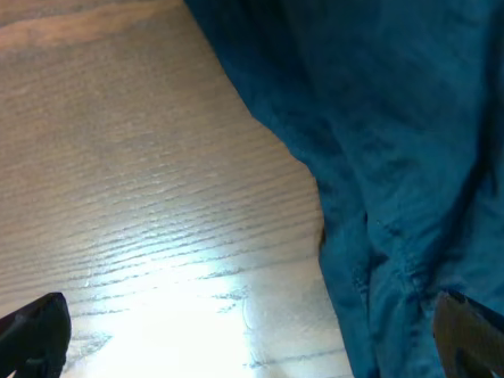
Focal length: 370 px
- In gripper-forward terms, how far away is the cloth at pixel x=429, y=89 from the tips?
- 14.4 cm.
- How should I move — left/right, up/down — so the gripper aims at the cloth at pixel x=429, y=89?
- 10.3 cm to the right and 3.4 cm up.
